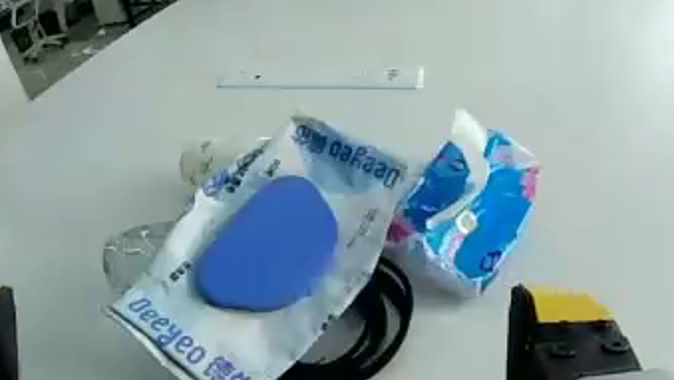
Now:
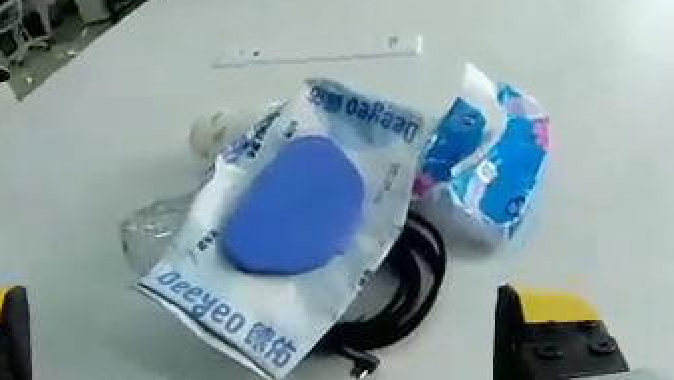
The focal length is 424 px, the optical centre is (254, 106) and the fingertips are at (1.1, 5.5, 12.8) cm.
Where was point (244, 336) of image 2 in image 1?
[204, 368]
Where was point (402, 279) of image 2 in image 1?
[368, 323]
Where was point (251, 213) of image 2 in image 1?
[225, 248]
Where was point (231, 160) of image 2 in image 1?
[211, 193]
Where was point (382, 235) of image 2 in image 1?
[350, 282]
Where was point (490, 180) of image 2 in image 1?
[468, 231]
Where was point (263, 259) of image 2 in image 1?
[232, 295]
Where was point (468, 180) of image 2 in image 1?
[444, 232]
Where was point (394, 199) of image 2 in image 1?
[367, 246]
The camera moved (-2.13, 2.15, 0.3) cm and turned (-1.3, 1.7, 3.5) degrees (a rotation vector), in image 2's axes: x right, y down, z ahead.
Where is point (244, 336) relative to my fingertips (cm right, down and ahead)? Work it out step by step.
In image 1: (204, 368)
Lens distortion: too large to triangulate
Depth by eye ≈ 21.9 cm
Right of the camera ≈ -0.6 cm
Down from the camera ≈ 13.3 cm
Offset = (right, down, depth) − fingertips = (-0.6, 13.3, 21.9) − (1.1, 5.5, 12.8) = (-1.7, 7.8, 9.1) cm
Between the fingers? no
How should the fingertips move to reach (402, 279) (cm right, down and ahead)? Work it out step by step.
In image 1: (368, 323)
Lens distortion: noticeable, but triangulation still works here
With the camera's turn undone = (368, 323) rotated by (1.3, -1.7, -3.5) degrees = (366, 303)
Disparity in x = 366 − 402 = -36 px
Pixels from centre = 366 − 254 = 112 px
Depth = (focal length × move right − pixels from centre × move ahead) / disparity = (424 × (-2.13) − 112 × 0.3) / (-36) = (-903.12 − 33.6) / (-36) = -936.72 / (-36) = 26.0 cm
Right of the camera ≈ 10.1 cm
Down from the camera ≈ 11.8 cm
Offset = (right, down, depth) − fingertips = (10.1, 11.8, 26.0) − (1.1, 5.5, 12.8) = (9.0, 6.3, 13.2) cm
Between the fingers? no
